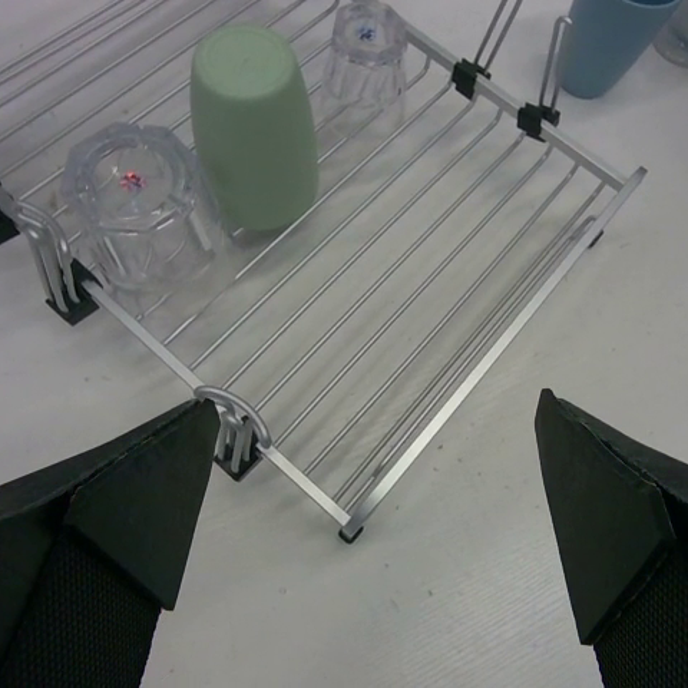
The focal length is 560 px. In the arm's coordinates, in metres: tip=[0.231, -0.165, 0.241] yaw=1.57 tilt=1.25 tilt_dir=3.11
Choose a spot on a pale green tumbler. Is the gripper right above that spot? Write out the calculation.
Pale green tumbler: pixel (255, 125)
Where the gripper would land: (351, 513)
Gap right in the picture ≈ -0.059 m
Gap up in the picture ≈ 0.187 m
Picture right, in the arm's axes = (cos(yaw), sin(yaw)) = (cos(1.57), sin(1.57)) = (0.001, 1.000)
Picture up, in the arm's axes = (-sin(yaw), cos(yaw)) = (-1.000, 0.001)
Move = gap right * picture right + gap up * picture up = -0.059 * (0.001, 1.000) + 0.187 * (-1.000, 0.001) = (-0.187, -0.059) m
New position = tip + move = (0.231, -0.165) + (-0.187, -0.059) = (0.044, -0.224) m
Distance to move = sqrt((-0.187)^2 + (-0.059)^2) = 0.196 m
Lined up (within 0.02 m)? 0.196 >= 0.02, so no
